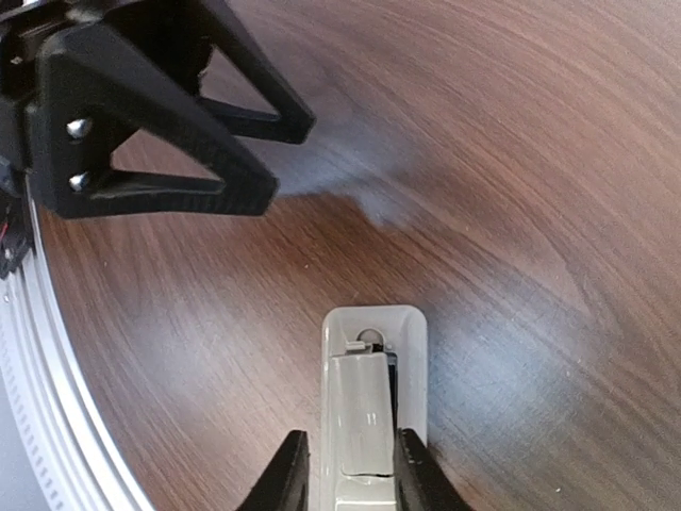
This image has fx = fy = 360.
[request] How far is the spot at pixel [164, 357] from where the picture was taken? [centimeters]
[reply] Approximately 20.1 cm.
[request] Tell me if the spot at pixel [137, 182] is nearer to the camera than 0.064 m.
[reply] No
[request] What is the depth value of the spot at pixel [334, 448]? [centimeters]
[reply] It's 14.3 cm away.
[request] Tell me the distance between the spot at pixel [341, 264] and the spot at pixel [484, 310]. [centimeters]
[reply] Roughly 7.8 cm.
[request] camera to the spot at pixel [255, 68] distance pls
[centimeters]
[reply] Estimated at 12.7 cm.
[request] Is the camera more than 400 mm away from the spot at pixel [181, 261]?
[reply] No
